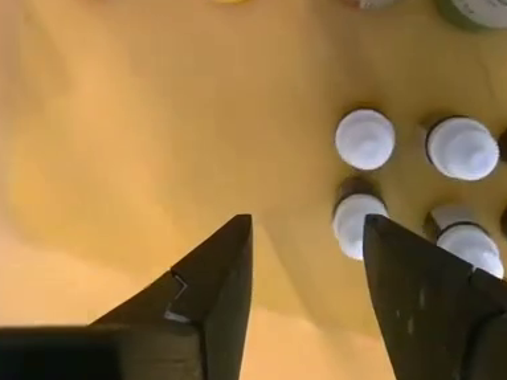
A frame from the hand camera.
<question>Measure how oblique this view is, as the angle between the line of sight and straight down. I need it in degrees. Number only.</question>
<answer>20</answer>
